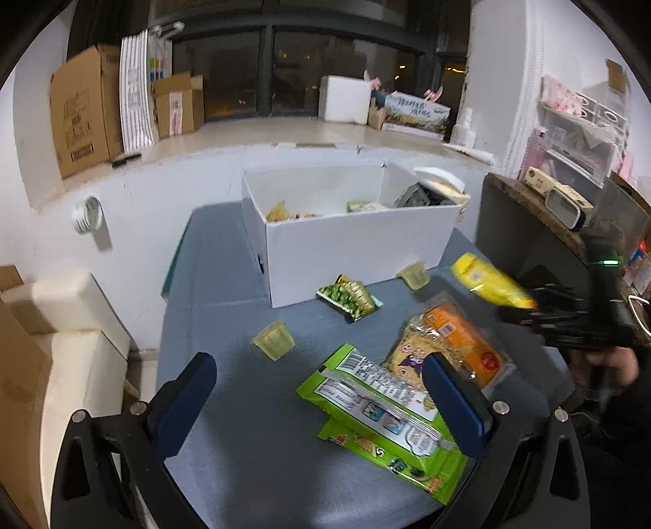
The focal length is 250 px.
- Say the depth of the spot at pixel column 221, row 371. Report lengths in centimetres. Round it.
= 24
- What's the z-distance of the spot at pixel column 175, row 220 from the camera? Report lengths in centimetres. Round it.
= 50
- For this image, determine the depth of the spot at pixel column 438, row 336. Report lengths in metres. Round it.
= 0.27
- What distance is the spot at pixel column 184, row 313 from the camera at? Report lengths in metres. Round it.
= 0.28
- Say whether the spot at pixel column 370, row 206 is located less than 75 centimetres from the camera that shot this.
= Yep
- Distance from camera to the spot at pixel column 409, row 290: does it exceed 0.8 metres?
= Nope
